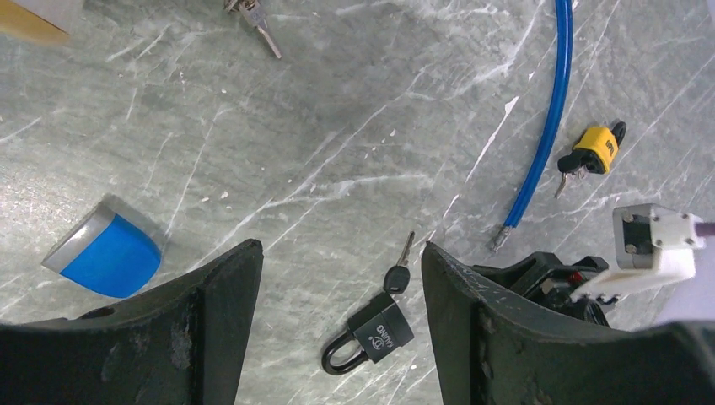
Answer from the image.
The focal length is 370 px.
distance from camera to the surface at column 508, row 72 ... 346mm
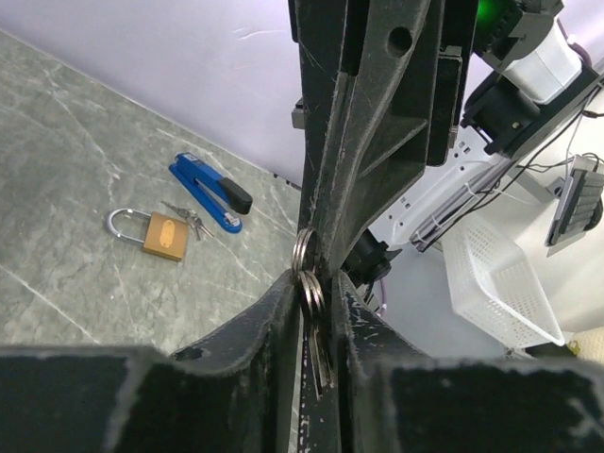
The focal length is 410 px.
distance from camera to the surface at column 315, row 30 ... 137mm
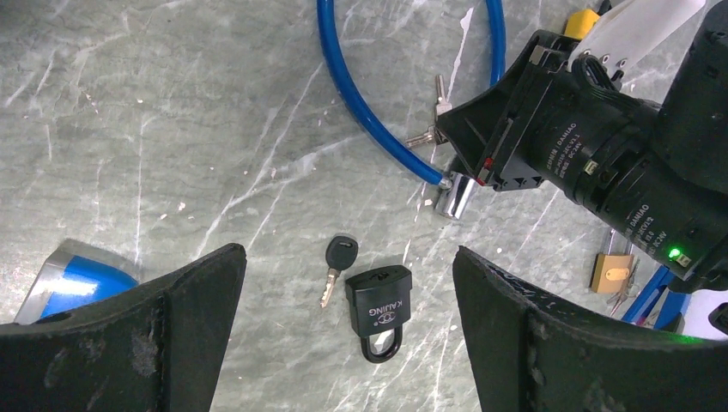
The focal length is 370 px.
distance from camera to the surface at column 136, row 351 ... 78mm
